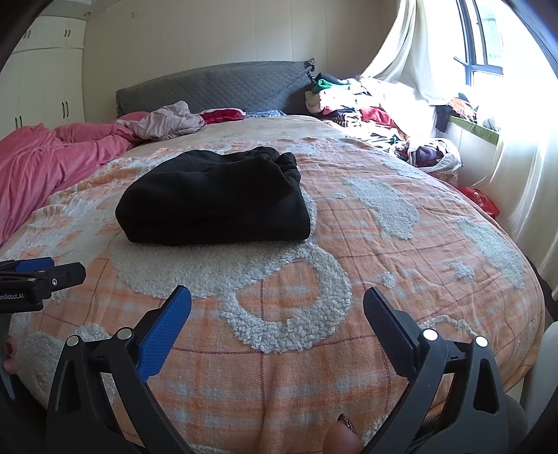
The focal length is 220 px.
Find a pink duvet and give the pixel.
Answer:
[52,157]

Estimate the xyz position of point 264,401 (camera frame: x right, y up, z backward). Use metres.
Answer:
(-0.007, -0.097, -0.092)

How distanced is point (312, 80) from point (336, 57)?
21.09 inches

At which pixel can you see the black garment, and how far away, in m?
(216, 199), 0.172 m

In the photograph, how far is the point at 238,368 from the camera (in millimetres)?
109

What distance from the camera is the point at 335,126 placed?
1.418m

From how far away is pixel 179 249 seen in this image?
0.629ft

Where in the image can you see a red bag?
[480,201]

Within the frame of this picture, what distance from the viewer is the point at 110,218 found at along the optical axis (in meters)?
0.261

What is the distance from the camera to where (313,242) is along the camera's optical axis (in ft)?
0.649

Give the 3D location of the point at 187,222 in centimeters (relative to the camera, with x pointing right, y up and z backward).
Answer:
(-8.4, 0.7, -18.9)

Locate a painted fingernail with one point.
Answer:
(8, 348)

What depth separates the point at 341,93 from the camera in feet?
4.759

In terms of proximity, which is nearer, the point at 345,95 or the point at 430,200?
the point at 430,200

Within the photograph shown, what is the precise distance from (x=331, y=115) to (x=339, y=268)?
1.647m

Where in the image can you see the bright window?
[488, 42]

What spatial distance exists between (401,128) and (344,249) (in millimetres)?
1765

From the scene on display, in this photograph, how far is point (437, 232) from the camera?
0.688ft

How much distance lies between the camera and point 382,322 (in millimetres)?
81

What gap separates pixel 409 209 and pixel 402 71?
2061 mm

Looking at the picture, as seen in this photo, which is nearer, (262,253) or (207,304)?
(207,304)

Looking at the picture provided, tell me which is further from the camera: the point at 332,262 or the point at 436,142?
the point at 436,142

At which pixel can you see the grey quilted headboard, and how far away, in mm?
(216, 86), 1695 mm
